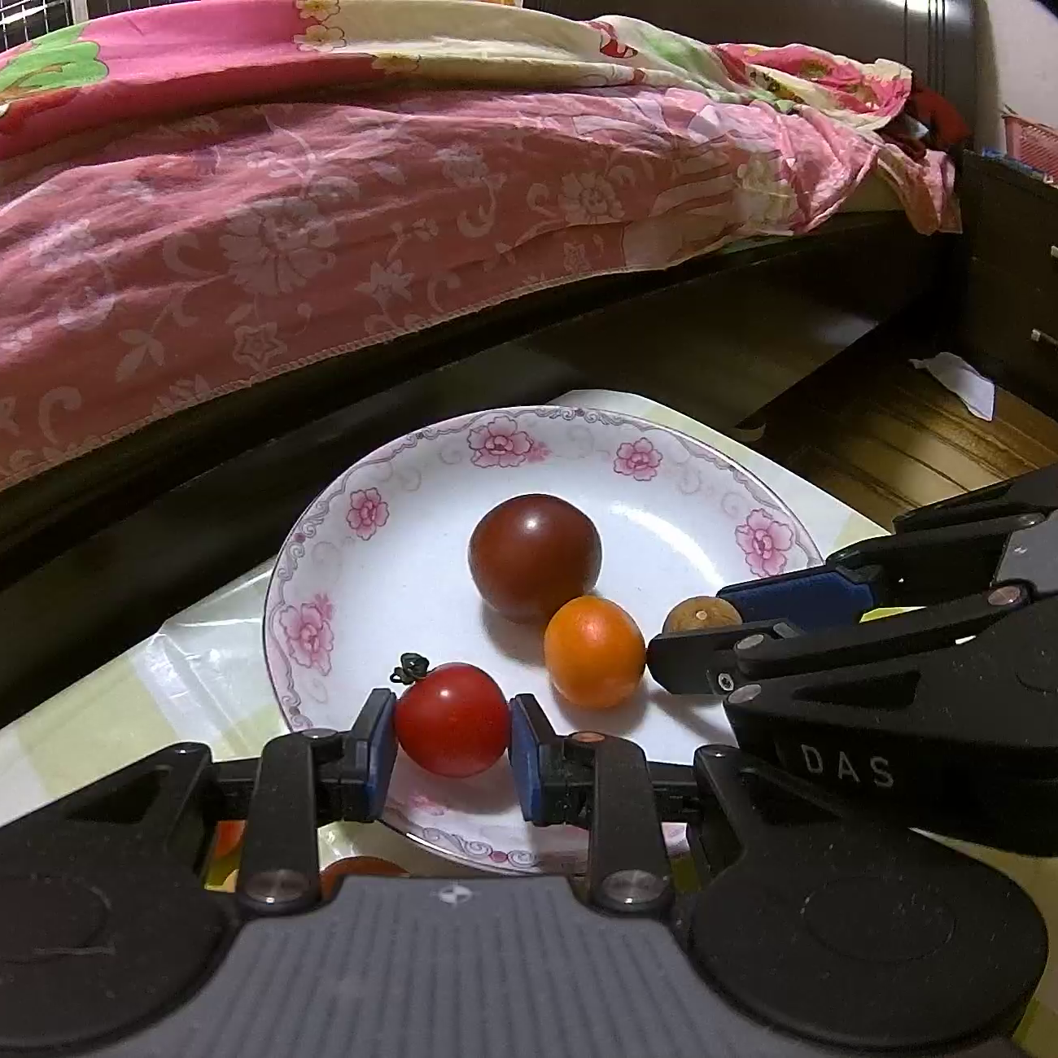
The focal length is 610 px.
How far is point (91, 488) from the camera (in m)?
0.190
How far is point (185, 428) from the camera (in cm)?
20.4
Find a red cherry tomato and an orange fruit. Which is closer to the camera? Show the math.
Red cherry tomato: pixel (453, 719), depth ~ 14.1 cm
Orange fruit: pixel (593, 649), depth ~ 16.8 cm
Compare the depths: 14.1 < 16.8
Answer: red cherry tomato
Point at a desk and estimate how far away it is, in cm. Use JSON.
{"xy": [67, 733], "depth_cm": 17.8}
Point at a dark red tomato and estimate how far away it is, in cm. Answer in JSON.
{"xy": [535, 556], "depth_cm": 18.2}
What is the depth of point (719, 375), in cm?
40.4
